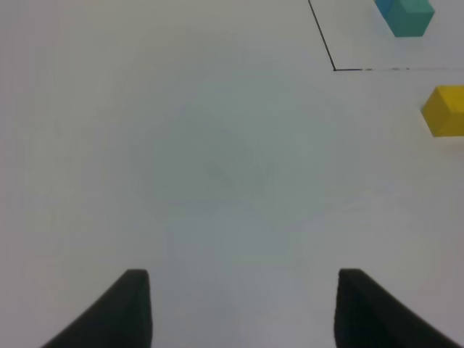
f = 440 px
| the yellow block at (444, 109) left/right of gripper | right |
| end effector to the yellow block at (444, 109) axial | 35.8 cm |
